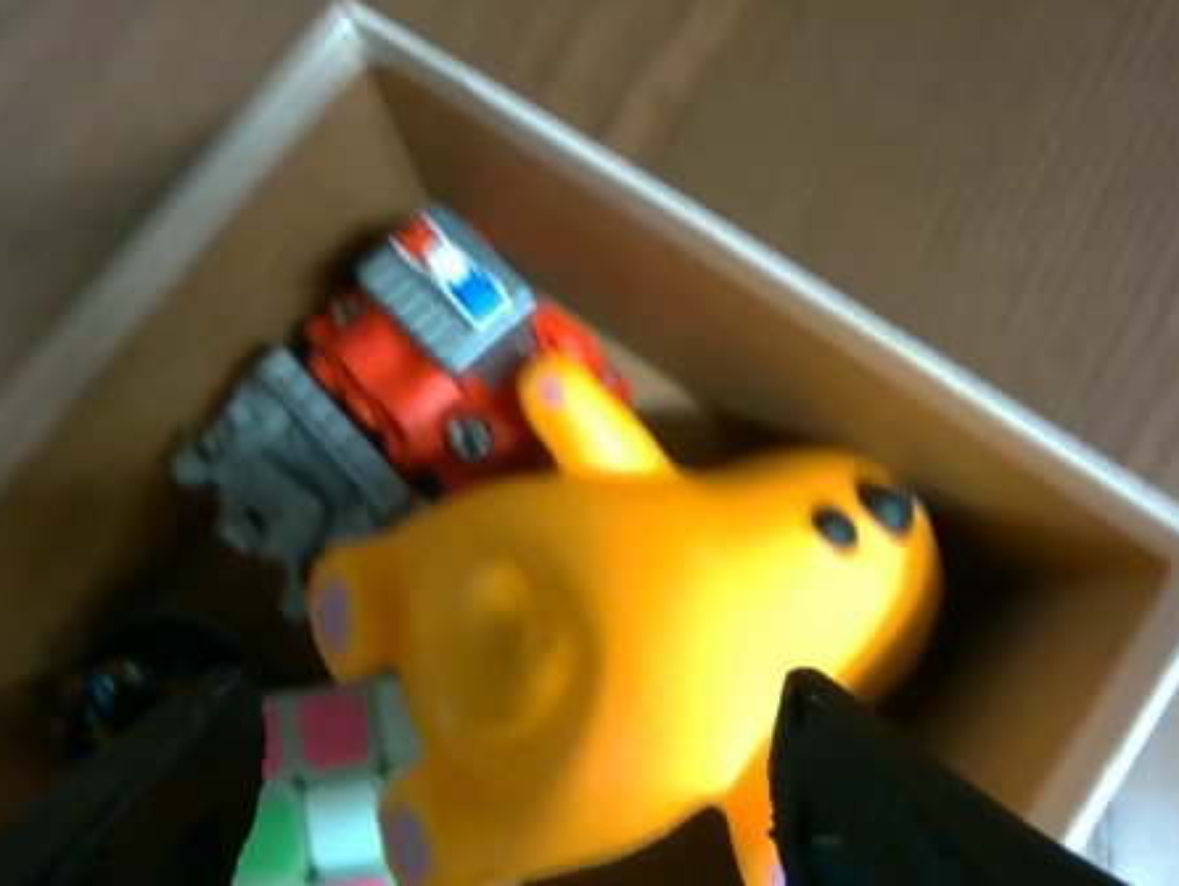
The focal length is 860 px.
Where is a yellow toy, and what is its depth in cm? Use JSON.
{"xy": [590, 609], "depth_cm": 14.0}
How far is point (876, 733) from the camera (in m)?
0.075
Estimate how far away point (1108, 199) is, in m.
0.247
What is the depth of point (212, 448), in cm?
20.3
